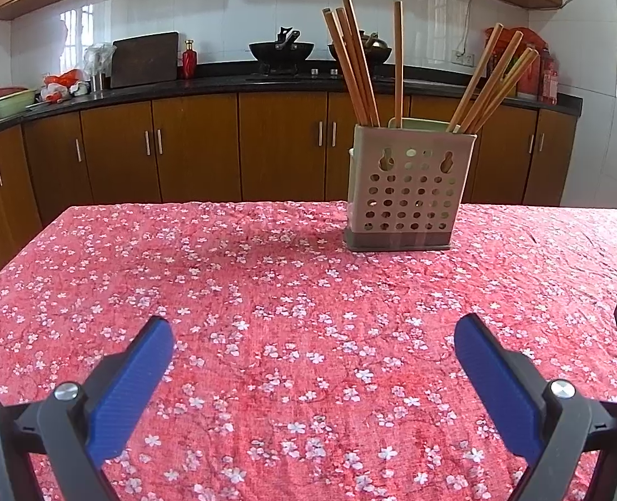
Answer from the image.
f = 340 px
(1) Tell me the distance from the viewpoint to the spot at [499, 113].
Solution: 145.3 cm, roughly.
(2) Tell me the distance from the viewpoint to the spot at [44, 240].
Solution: 38.5 cm, roughly.
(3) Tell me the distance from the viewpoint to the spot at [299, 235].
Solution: 42.3 cm, roughly.
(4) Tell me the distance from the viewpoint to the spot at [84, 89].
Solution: 155.7 cm, roughly.
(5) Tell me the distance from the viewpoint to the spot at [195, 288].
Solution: 32.3 cm, roughly.
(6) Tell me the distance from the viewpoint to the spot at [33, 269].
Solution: 32.3 cm, roughly.
